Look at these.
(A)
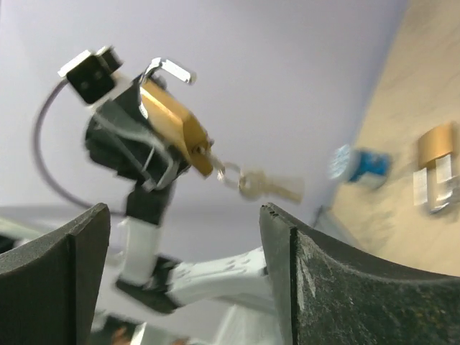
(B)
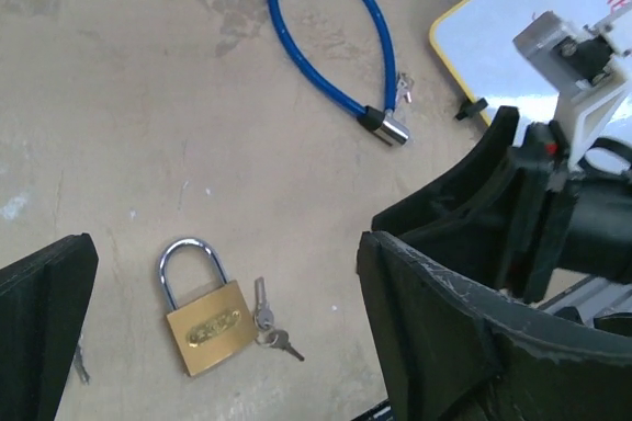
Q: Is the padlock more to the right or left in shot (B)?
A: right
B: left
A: B
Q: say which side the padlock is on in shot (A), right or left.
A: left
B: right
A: B
